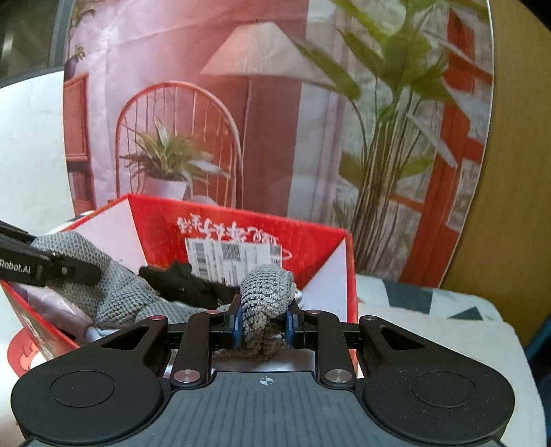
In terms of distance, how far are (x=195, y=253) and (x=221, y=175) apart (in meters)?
0.287

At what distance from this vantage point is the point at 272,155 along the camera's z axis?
1.681ft

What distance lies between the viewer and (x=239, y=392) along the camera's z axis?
0.052 m

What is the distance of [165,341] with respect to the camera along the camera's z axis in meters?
0.083

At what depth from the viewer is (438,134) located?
1.226 ft

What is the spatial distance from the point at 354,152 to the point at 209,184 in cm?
33.3

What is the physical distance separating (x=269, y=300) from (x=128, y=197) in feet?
0.985

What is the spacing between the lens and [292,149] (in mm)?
492

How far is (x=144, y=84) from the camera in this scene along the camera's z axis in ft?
1.683

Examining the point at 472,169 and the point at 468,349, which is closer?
the point at 468,349

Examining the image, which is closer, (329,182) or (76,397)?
(76,397)

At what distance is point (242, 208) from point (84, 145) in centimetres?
60.0

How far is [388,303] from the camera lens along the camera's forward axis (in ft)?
1.185

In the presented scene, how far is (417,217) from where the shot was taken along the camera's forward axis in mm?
454

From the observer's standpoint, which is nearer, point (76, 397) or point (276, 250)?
point (76, 397)

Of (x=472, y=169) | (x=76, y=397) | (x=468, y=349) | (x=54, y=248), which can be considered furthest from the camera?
(x=472, y=169)

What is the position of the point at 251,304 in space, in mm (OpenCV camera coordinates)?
(-6, 30, 119)

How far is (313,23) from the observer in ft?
1.162

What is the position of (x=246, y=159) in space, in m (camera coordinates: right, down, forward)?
(-0.038, -0.173, 0.532)

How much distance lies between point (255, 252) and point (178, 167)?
396 mm

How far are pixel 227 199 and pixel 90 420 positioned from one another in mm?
579

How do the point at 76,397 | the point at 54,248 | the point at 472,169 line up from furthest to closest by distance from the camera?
the point at 472,169
the point at 54,248
the point at 76,397

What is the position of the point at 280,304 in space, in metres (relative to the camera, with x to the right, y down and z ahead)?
(0.007, 0.030, 0.117)
